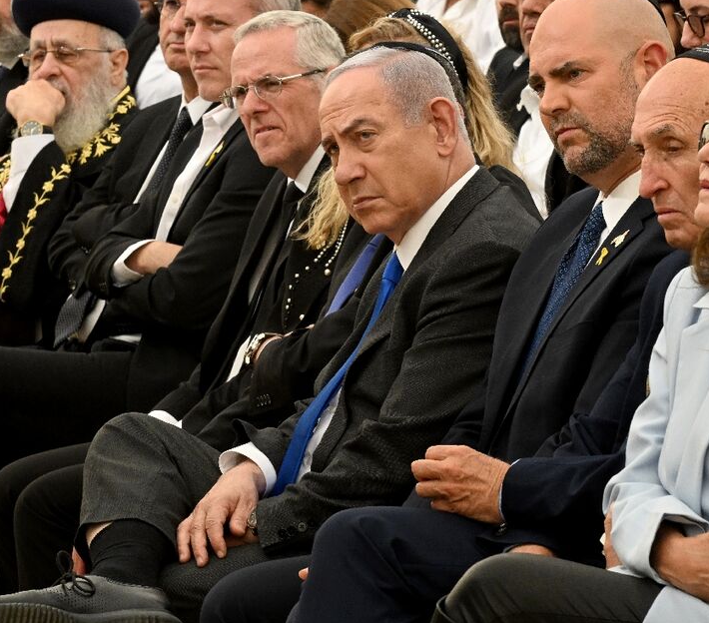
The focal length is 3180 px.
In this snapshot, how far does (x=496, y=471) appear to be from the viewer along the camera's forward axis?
6.72 metres

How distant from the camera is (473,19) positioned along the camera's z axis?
590 inches

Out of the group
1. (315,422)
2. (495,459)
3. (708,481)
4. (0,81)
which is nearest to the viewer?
(708,481)

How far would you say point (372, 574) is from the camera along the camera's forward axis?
6431 mm

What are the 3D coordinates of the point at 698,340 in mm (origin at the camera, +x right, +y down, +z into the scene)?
(636, 54, 5883)

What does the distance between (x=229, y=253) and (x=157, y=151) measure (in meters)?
1.78

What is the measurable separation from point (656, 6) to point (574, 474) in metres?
1.83

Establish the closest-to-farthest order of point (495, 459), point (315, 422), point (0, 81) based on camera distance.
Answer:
point (495, 459)
point (315, 422)
point (0, 81)

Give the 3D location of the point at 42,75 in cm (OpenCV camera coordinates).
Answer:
(-136, -103, 1383)

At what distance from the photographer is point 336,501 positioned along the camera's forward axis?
24.6 ft

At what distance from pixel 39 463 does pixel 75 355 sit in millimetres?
1350

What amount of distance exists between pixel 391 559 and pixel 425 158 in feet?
6.25

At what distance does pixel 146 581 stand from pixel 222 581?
0.50 meters

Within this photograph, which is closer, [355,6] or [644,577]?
[644,577]

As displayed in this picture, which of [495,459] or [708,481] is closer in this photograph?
[708,481]

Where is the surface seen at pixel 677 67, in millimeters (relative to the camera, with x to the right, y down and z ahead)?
(675, -511, 6652)

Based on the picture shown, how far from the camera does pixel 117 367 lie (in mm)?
11183

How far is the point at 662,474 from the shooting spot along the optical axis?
5.88 m

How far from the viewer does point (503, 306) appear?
7.48m

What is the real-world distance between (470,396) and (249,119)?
259 cm

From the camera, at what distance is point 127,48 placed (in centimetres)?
1434

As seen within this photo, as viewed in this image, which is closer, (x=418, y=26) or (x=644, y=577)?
(x=644, y=577)

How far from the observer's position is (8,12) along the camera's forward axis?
1563cm
